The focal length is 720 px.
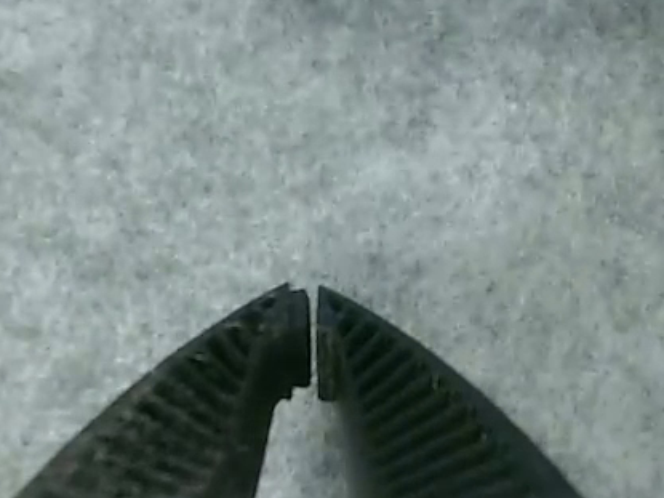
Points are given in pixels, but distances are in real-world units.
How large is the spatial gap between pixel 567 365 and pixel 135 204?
86mm

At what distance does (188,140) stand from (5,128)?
0.032 meters

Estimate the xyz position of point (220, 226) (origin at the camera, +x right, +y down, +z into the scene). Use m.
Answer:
(-0.021, -0.004, 0.133)

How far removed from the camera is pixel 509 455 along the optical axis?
94mm

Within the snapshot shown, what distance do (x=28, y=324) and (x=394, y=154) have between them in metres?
0.073

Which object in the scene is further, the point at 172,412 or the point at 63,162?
the point at 63,162

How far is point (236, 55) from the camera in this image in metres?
0.134

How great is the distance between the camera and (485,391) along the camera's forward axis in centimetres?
13.7

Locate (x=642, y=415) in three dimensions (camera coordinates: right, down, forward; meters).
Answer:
(0.059, 0.031, 0.138)

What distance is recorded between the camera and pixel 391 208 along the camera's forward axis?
136 mm

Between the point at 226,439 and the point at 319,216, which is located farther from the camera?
the point at 319,216

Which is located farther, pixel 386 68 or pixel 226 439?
pixel 386 68

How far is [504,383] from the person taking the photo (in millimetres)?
137

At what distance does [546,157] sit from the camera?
0.138 metres

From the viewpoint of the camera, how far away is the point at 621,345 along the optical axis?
0.453 feet

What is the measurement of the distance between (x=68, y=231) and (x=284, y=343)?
0.153 ft

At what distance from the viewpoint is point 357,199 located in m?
0.135

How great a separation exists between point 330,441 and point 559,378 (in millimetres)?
44

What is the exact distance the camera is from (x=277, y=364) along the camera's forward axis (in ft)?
0.374

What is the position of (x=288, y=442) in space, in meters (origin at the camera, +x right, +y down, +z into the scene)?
(-0.008, 0.035, 0.134)
